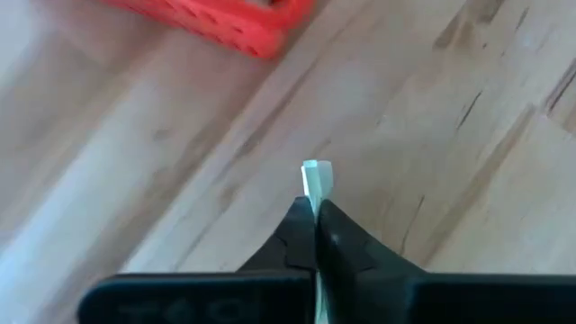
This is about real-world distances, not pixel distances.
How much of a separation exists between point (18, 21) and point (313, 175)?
0.14 metres

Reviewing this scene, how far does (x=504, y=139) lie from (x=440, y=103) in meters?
0.03

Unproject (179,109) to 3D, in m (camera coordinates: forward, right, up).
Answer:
(0.116, -0.044, 0.022)

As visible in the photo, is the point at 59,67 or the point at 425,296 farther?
the point at 59,67

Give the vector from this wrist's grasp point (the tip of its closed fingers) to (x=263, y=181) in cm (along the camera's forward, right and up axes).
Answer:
(0.4, -2.1, 1.3)

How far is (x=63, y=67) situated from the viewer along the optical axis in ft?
0.38

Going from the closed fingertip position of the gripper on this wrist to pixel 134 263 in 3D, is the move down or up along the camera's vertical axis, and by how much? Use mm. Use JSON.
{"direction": "down", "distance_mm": 19}

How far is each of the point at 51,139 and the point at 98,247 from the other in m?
0.05

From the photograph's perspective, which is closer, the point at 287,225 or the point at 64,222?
the point at 287,225

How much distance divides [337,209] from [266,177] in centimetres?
3.2

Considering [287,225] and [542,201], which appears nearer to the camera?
[287,225]

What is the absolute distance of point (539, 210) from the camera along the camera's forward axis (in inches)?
4.43

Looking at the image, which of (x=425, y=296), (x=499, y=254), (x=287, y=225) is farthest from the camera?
(x=499, y=254)

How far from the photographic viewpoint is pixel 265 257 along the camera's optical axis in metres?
0.06

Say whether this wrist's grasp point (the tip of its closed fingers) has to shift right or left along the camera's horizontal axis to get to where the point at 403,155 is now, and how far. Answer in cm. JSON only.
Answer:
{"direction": "right", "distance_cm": 3.4}

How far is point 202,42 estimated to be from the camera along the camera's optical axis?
117 mm

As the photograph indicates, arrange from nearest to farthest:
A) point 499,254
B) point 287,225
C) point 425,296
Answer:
point 425,296
point 287,225
point 499,254

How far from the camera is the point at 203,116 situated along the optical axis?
0.12m

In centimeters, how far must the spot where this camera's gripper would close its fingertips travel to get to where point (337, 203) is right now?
1.0

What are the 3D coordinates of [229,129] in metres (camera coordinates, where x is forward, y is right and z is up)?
(0.115, -0.024, 0.014)

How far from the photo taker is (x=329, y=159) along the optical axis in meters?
0.11

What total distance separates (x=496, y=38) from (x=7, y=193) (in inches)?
8.08

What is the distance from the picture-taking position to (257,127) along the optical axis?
0.12 m

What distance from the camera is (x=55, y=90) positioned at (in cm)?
11.7

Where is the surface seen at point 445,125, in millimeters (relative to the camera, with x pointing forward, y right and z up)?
(115, 62, 16)

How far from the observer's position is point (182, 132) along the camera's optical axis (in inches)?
4.53

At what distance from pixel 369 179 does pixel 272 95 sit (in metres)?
0.05
